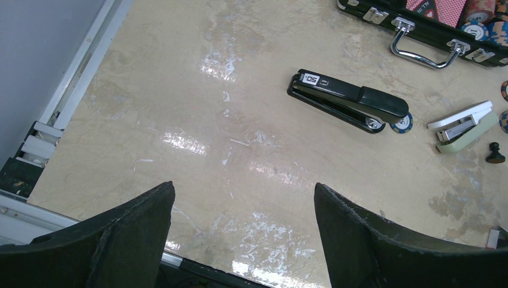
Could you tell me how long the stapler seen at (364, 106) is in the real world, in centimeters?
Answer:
14 centimeters.
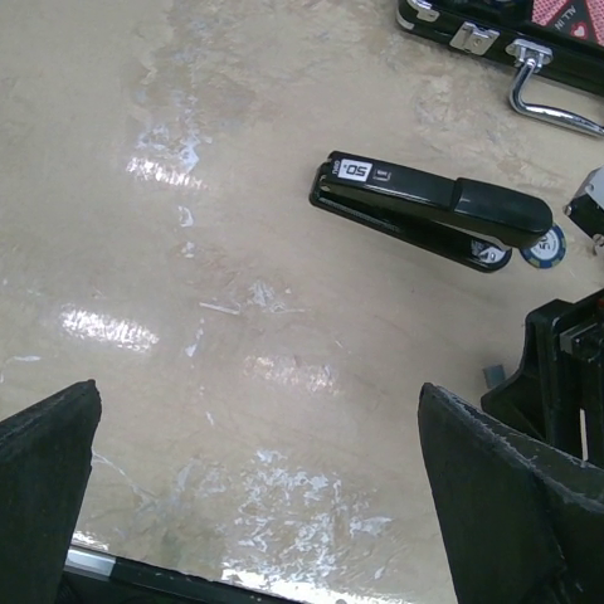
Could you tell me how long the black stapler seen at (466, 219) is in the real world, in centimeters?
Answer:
14 centimeters.
